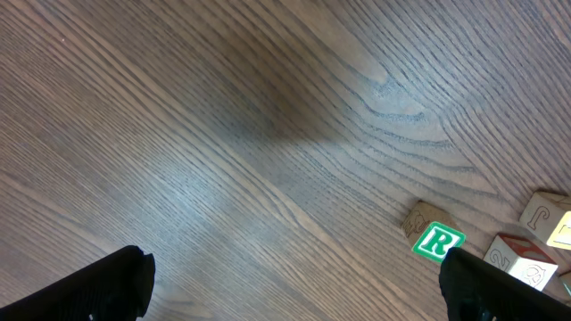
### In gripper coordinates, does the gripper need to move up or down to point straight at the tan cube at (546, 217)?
down

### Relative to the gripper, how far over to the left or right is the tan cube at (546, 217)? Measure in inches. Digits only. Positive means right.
+7.6

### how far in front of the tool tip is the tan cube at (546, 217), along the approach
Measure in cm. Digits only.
10.1

